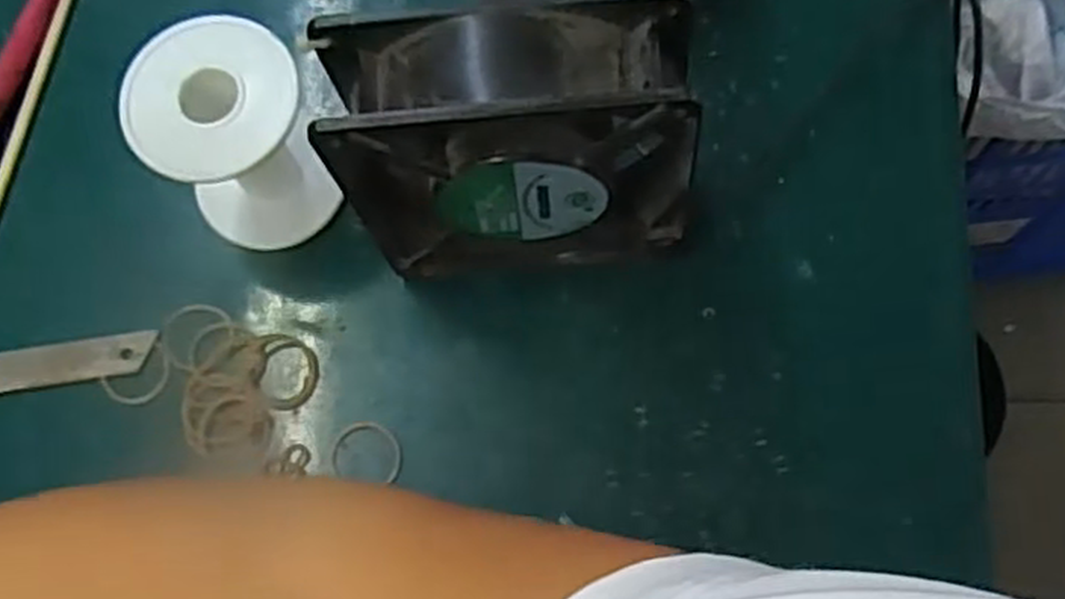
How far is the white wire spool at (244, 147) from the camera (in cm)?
37.3
